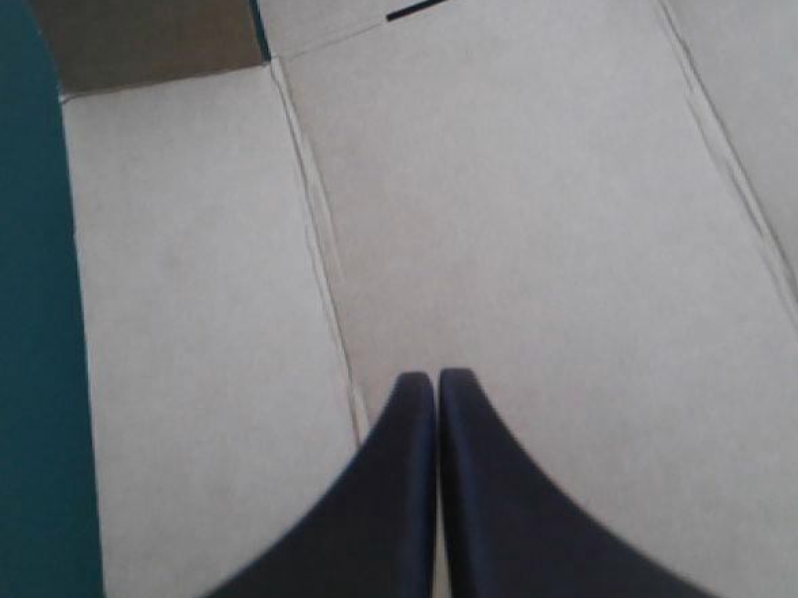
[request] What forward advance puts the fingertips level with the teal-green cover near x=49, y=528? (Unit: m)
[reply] ~0.114 m
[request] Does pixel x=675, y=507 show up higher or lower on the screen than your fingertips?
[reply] Lower
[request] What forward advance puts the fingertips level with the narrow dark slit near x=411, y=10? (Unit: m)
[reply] ~0.235 m
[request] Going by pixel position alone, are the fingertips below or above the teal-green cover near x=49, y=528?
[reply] Above
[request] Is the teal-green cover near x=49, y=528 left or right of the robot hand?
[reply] Left
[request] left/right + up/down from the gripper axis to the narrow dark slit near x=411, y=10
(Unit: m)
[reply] Left 0.007 m, then up 0.063 m
